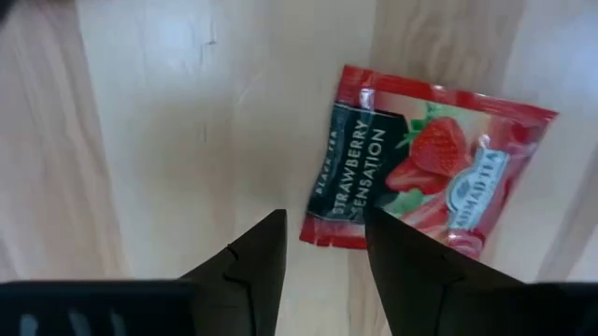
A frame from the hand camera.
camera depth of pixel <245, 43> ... 0.092 meters.
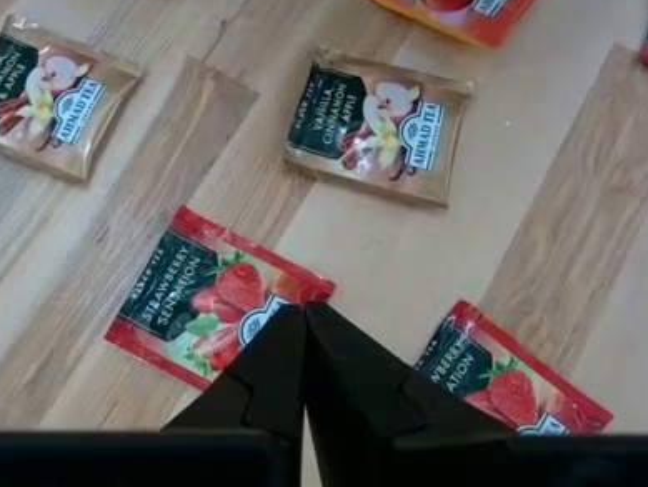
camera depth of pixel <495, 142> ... 0.260 meters.
